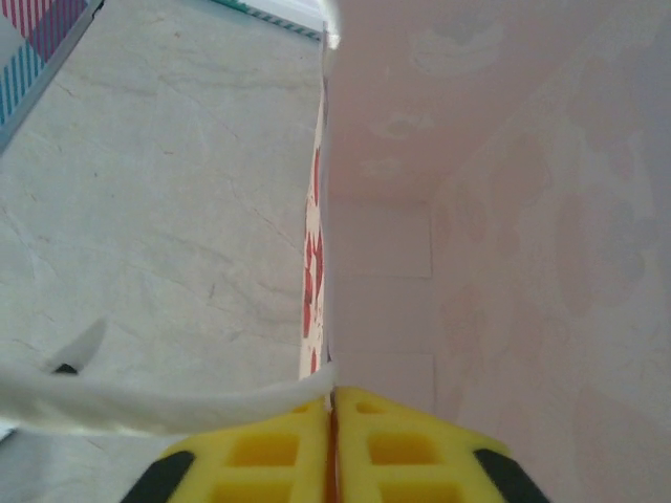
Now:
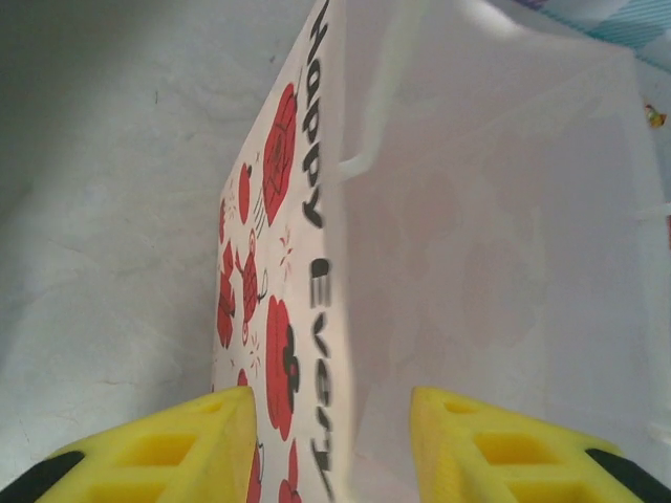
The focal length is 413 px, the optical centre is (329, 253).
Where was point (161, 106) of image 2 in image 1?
[215, 301]
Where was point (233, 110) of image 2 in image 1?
[286, 310]
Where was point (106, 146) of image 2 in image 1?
[153, 339]
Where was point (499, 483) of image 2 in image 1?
on the gripper
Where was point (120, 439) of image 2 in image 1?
on the gripper
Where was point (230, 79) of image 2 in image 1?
[290, 275]
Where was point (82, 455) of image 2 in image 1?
on the gripper
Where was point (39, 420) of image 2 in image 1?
out of view
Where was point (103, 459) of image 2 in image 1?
on the gripper
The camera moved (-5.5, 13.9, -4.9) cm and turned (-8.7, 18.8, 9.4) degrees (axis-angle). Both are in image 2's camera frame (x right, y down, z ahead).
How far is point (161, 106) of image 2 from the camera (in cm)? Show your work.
Match in image 1: (215, 301)
Lens distortion: small
With the camera's turn undone = (215, 301) rotated by (8.7, -18.8, -9.4) degrees = (57, 273)
Shift in y = 273 - 106 = 167 px
Pixels from centre = 273 - 253 = 20 px
Depth = (focal length * move down - pixels from centre * move ahead) / shift = (413 * 13.9 - 20 * (-4.9)) / 167 = (5740.7 - (-98)) / 167 = 5838.7 / 167 = 35.0 cm
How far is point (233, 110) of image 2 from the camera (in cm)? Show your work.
Match in image 1: (286, 310)
Lens distortion: small
With the camera's turn undone = (286, 310) rotated by (8.7, -18.8, -9.4) degrees = (146, 267)
Shift in y = 267 - 110 = 157 px
Pixels from centre = 267 - 253 = 14 px
Depth = (focal length * move down - pixels from centre * move ahead) / shift = (413 * 13.9 - 14 * (-4.9)) / 157 = (5740.7 - (-68.6)) / 157 = 5809.3 / 157 = 37.0 cm
